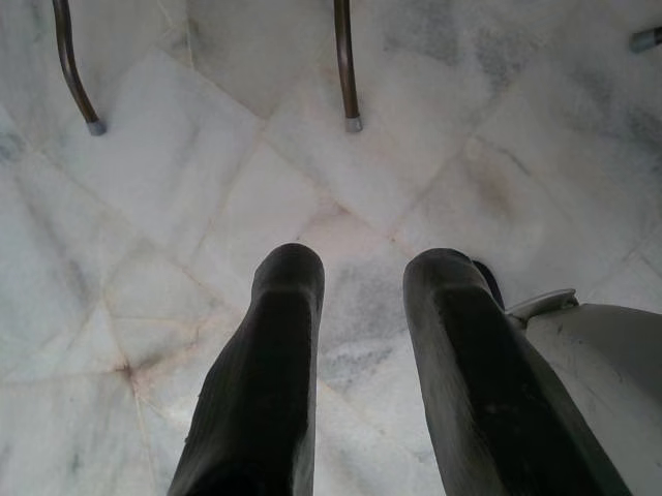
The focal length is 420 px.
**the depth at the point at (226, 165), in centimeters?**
approximately 66 cm

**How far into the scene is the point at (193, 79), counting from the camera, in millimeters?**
approximately 666 mm

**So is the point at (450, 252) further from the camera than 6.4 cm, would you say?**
yes

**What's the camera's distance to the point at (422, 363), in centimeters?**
approximately 9 cm

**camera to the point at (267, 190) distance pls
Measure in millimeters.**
approximately 645 mm

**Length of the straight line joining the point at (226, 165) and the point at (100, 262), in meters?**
approximately 0.28 m

